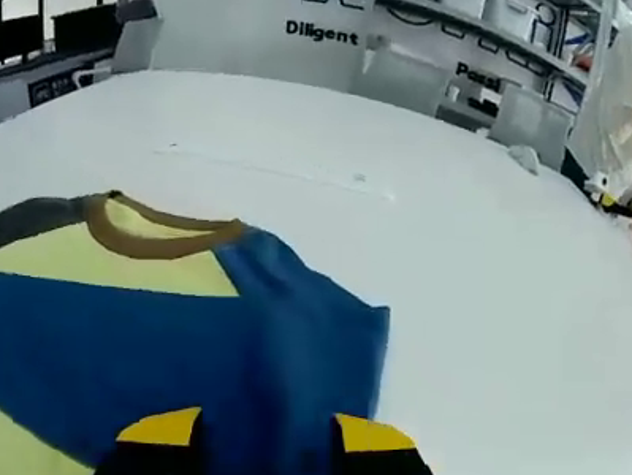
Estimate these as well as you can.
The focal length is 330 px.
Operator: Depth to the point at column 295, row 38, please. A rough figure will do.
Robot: Approx. 2.20 metres.
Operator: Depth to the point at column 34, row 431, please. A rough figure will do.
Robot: Approx. 0.10 metres.
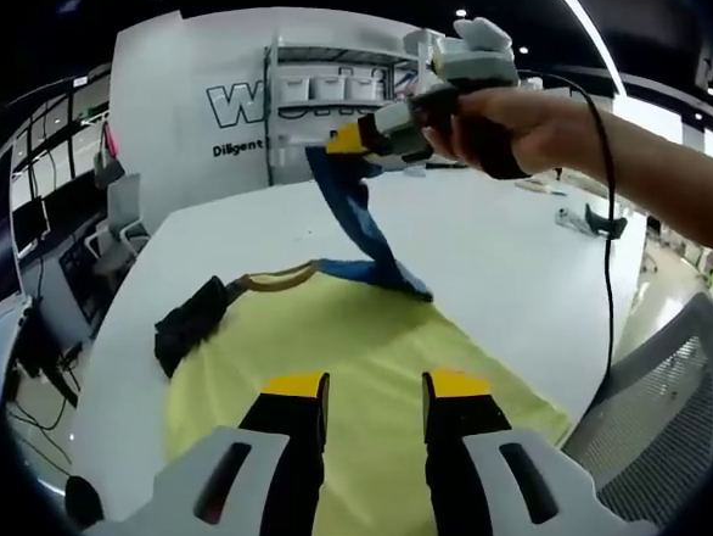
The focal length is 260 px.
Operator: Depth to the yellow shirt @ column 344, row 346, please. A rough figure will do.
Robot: Approx. 0.28 metres.
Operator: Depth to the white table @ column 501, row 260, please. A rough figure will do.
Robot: Approx. 0.44 metres.
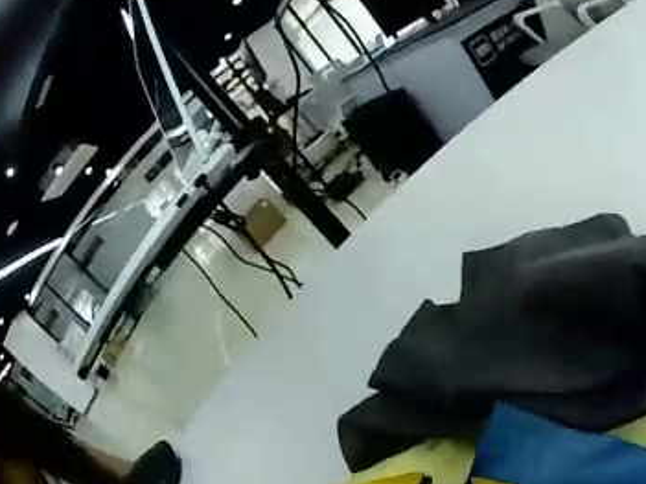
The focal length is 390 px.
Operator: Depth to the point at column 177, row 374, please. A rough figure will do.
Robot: Approx. 2.86 metres.
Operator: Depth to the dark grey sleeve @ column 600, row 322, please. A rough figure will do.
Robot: Approx. 0.08 metres.
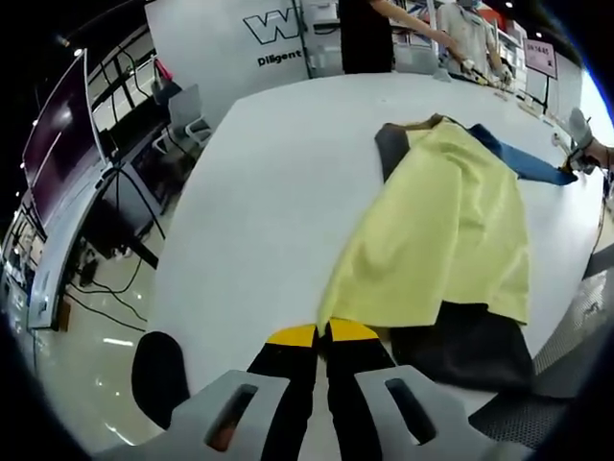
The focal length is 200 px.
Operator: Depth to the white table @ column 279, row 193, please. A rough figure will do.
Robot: Approx. 0.25 metres.
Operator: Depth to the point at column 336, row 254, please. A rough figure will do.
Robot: Approx. 0.18 metres.
